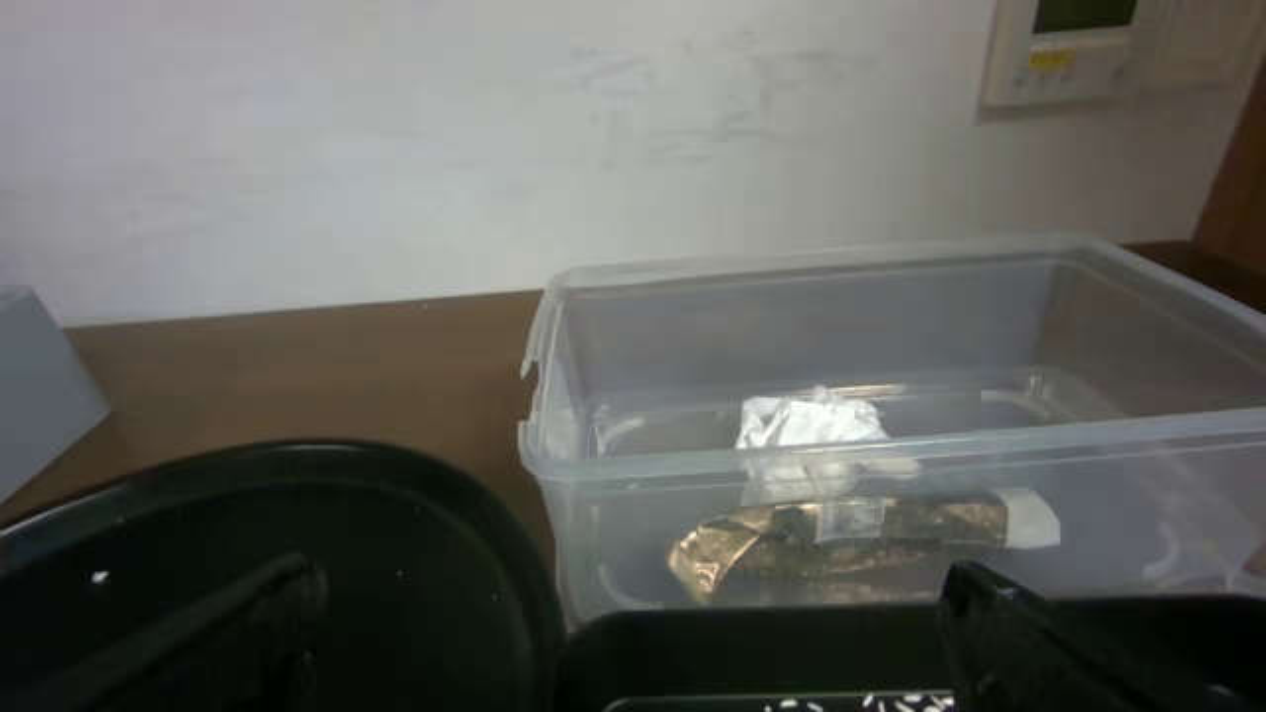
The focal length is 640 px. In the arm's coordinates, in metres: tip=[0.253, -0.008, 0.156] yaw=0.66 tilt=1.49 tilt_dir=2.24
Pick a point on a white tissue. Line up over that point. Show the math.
White tissue: at (823, 418)
Where the gripper would land: below the picture
Error right in the picture ≈ 0.091 m
Error up in the picture ≈ 0.209 m
Picture right, in the arm's axes = (cos(yaw), sin(yaw)) = (cos(0.66), sin(0.66)) = (0.790, 0.613)
Picture up, in the arm's axes = (-sin(yaw), cos(yaw)) = (-0.613, 0.790)
Move = error right × picture right + error up × picture up = 0.091 × (0.790, 0.613) + 0.209 × (-0.613, 0.790) = (-0.056, 0.221) m
Goal = tip + move = (0.253, -0.008) + (-0.056, 0.221) = (0.197, 0.213) m
Distance to move = √((-0.056)² + 0.221²) = 0.228 m
Lined up before the move (within 0.02 m)? 0.228 ≥ 0.02, so no
